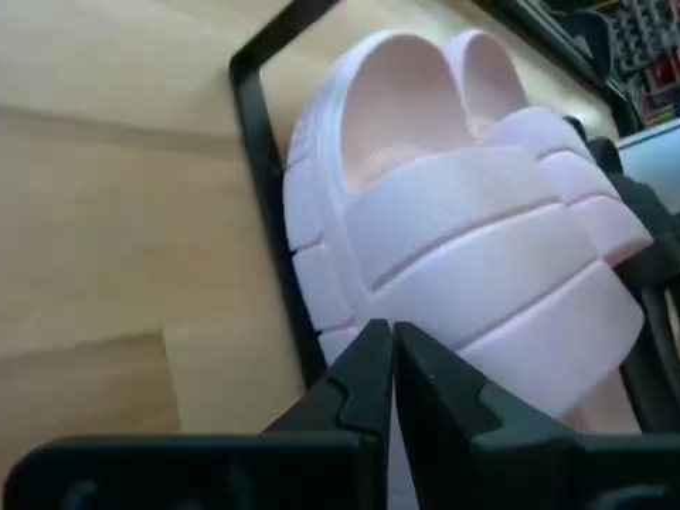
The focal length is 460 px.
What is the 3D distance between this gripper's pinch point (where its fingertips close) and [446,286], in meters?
0.02

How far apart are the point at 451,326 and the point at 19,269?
0.10 metres

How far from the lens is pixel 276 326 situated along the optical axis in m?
0.14

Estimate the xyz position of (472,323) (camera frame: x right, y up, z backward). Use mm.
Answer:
(32, -17, -110)

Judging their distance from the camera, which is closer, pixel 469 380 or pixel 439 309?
pixel 469 380

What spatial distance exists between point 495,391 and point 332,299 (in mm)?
66

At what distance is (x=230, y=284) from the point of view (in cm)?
13.2

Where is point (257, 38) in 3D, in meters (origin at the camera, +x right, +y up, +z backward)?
(-0.028, 0.073, -0.156)

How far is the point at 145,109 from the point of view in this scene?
12.9cm

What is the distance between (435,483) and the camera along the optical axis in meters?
0.07

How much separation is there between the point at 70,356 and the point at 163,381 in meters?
0.02

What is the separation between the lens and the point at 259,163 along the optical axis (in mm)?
151

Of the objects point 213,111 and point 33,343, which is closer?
point 33,343

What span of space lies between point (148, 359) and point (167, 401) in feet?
0.04

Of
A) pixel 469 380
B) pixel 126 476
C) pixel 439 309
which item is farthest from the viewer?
pixel 439 309

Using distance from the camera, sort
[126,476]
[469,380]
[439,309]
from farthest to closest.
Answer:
[439,309], [469,380], [126,476]

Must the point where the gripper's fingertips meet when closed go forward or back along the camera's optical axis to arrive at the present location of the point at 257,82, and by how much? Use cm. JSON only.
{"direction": "forward", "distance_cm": 5.2}

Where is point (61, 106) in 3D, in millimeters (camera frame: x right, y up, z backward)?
(-67, 36, -112)

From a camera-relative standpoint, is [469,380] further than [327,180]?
No

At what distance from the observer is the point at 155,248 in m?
0.12

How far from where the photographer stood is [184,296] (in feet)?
0.40

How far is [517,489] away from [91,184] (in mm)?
110

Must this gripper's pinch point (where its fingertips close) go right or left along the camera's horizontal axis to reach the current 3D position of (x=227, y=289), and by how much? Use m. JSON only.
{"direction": "left", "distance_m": 0.045}

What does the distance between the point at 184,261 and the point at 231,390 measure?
0.04 metres

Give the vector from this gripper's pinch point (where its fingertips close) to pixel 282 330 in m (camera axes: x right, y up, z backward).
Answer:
(-0.030, -0.003, -0.029)

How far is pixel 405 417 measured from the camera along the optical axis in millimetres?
88

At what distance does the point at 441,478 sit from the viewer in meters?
0.07
